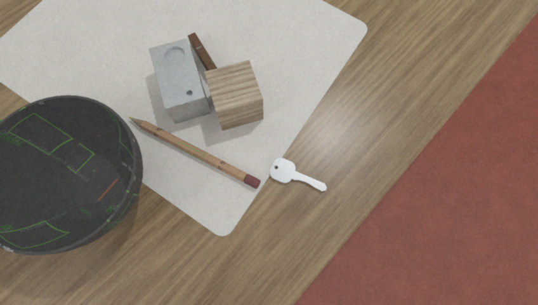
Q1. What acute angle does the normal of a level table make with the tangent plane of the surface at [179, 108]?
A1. 1°.

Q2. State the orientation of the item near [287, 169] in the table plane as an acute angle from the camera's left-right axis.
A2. 24°.

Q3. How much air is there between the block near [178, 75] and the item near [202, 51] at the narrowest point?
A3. 4 millimetres.

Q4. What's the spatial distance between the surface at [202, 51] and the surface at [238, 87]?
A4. 75 millimetres.

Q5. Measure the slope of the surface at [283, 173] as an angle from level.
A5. 0°.

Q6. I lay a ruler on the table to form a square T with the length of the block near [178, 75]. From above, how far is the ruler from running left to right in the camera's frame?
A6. 22°.

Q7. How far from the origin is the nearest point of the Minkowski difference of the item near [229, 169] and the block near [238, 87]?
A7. 27 millimetres.

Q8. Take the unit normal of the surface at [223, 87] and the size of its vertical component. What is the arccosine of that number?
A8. 0°.

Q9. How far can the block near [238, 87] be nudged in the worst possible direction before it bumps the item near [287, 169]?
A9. 45 millimetres.

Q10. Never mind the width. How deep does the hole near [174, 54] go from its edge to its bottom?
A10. 3 millimetres.

